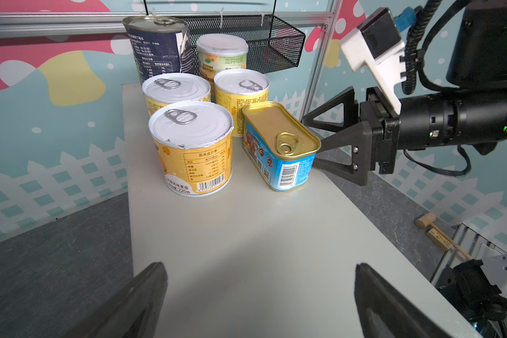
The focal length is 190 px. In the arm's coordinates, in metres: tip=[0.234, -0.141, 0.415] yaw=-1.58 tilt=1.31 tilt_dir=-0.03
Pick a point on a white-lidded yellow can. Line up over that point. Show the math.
White-lidded yellow can: at (174, 87)
Where the gripper would land: (250, 311)
Error right in the picture: about -0.097 m
Error up in the picture: about 0.189 m
Picture right, in the arm's axes = (cos(yaw), sin(yaw)) = (cos(-1.58), sin(-1.58)) = (-0.009, -1.000)
Picture up, in the arm's axes = (-sin(yaw), cos(yaw)) = (1.000, -0.009)
Move = error right * picture right + error up * picture up = -0.097 * (-0.009, -1.000) + 0.189 * (1.000, -0.009) = (0.190, 0.095) m
Target = tip + move = (0.234, -0.141) + (0.190, 0.095) = (0.424, -0.046) m
Length of the move = sqrt(0.190^2 + 0.095^2) = 0.212 m
Lined up before the move (within 0.02 m)? 0.212 >= 0.02, so no
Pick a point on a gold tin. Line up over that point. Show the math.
Gold tin: at (281, 145)
Where the gripper would land: (250, 311)
Error right in the picture: about 0.026 m
Error up in the picture: about 0.116 m
Picture right, in the arm's axes = (cos(yaw), sin(yaw)) = (cos(-1.58), sin(-1.58)) = (-0.009, -1.000)
Picture up, in the arm's axes = (-sin(yaw), cos(yaw)) = (1.000, -0.009)
Move = error right * picture right + error up * picture up = 0.026 * (-0.009, -1.000) + 0.116 * (1.000, -0.009) = (0.116, -0.027) m
Target = tip + move = (0.234, -0.141) + (0.116, -0.027) = (0.350, -0.168) m
Length of the move = sqrt(0.116^2 + (-0.027)^2) = 0.119 m
Lined up before the move (within 0.02 m)? 0.119 >= 0.02, so no
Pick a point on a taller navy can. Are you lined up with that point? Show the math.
Taller navy can: at (159, 34)
Where the gripper would land: (250, 311)
Error right in the picture: about -0.116 m
Error up in the picture: about 0.222 m
Picture right, in the arm's axes = (cos(yaw), sin(yaw)) = (cos(-1.58), sin(-1.58)) = (-0.009, -1.000)
Picture up, in the arm's axes = (-sin(yaw), cos(yaw)) = (1.000, -0.009)
Move = error right * picture right + error up * picture up = -0.116 * (-0.009, -1.000) + 0.222 * (1.000, -0.009) = (0.223, 0.114) m
Target = tip + move = (0.234, -0.141) + (0.223, 0.114) = (0.457, -0.027) m
Length of the move = sqrt(0.223^2 + 0.114^2) = 0.250 m
Lined up (within 0.02 m)? 0.250 >= 0.02, so no
